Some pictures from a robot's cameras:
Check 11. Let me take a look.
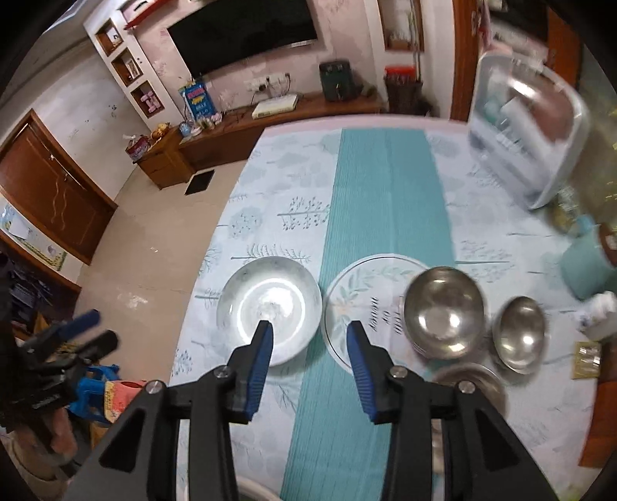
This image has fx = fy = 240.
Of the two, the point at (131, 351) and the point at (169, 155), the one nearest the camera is the point at (131, 351).
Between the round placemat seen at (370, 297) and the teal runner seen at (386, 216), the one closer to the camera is the round placemat.
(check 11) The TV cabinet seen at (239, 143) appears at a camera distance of 168.7 cm.
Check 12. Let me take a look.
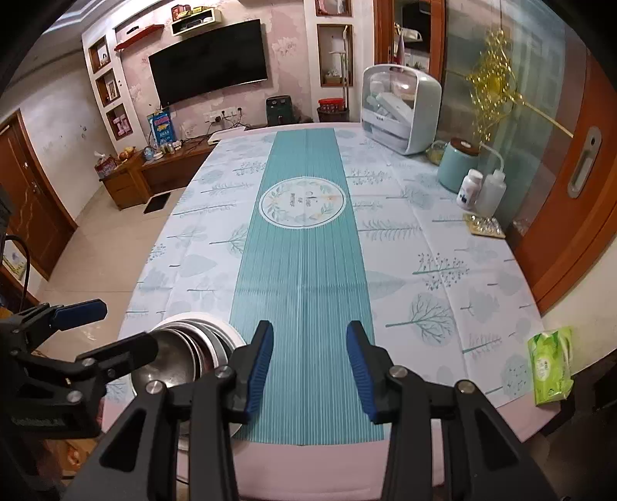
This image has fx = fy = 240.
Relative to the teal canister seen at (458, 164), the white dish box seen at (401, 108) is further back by 9.2 cm.
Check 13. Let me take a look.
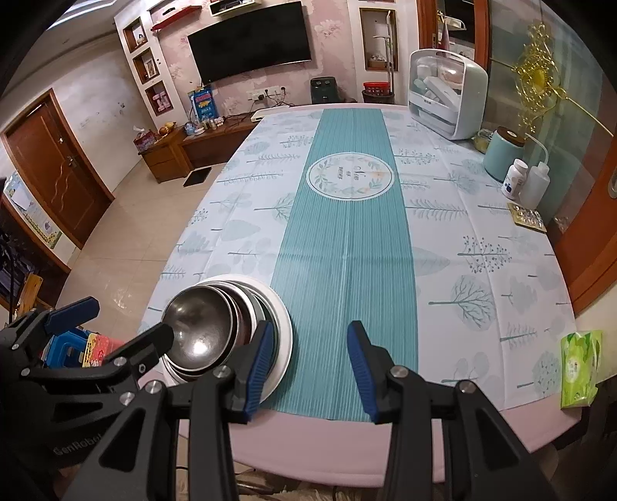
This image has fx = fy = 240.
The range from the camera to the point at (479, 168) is 48.9 cm.
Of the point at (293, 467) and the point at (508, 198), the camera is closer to the point at (293, 467).
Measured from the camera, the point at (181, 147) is 195.6 cm away.
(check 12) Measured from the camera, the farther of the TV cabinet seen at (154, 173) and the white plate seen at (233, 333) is the TV cabinet.
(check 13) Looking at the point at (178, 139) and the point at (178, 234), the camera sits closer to the point at (178, 234).
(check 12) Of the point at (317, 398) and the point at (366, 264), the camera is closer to the point at (317, 398).
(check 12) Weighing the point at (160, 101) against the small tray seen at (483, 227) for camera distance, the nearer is the small tray seen at (483, 227).
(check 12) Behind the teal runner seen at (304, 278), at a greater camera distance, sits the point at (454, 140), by 7.4 cm.
